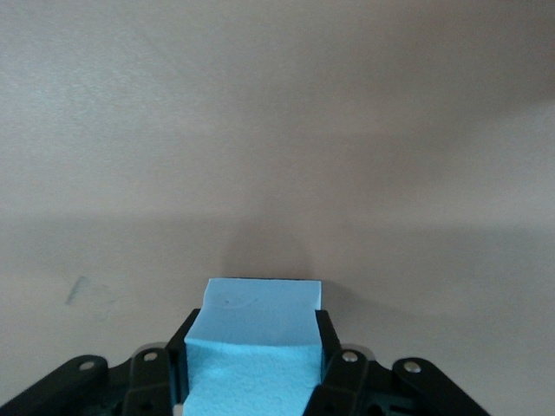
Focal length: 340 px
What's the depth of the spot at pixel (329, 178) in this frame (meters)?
0.177 meters
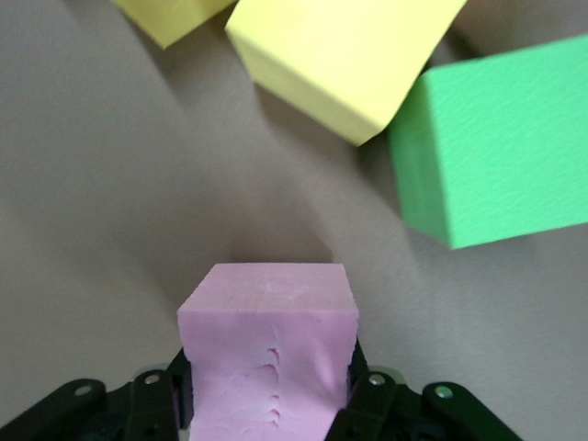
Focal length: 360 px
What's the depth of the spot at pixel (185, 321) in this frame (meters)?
0.122 meters
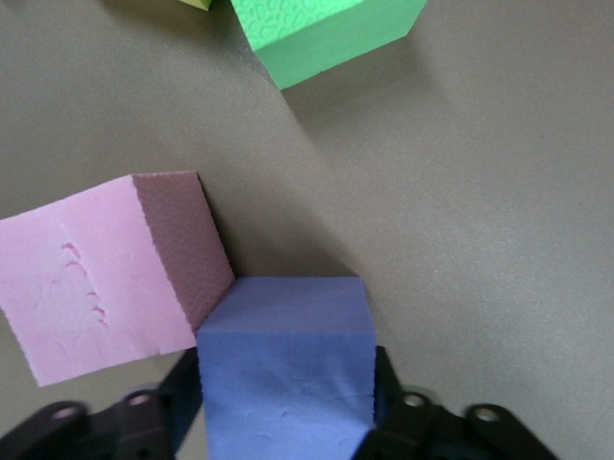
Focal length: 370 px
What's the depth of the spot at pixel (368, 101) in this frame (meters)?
0.165 meters
